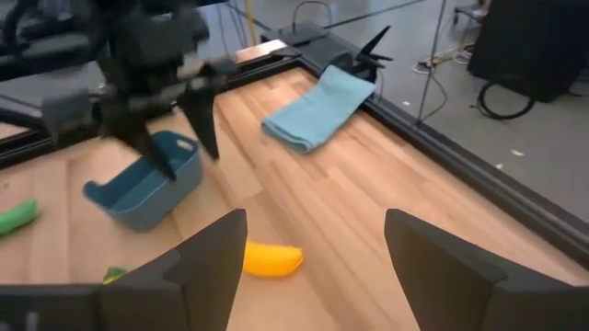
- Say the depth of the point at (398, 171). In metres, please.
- I'd estimate 0.465 metres.
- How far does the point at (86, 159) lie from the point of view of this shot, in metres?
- 0.535 metres, roughly.
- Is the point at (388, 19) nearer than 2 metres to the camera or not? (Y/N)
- N.
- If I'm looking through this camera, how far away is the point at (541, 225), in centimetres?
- About 36.6 centimetres from the camera.
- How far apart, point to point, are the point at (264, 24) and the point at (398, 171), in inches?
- About 128.7 inches, straight-line.
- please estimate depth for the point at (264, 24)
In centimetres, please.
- That's 328.3 centimetres.
